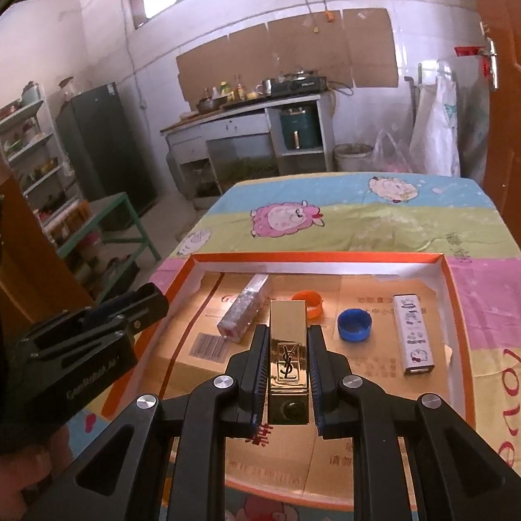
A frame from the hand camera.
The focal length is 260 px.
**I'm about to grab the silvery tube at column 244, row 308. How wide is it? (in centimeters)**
3

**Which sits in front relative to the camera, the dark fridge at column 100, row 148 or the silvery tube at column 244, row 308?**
silvery tube

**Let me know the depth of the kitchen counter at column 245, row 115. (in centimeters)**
138

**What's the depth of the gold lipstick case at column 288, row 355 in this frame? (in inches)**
4

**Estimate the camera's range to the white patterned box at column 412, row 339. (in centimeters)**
19

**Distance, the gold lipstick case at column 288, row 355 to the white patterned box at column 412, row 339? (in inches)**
5

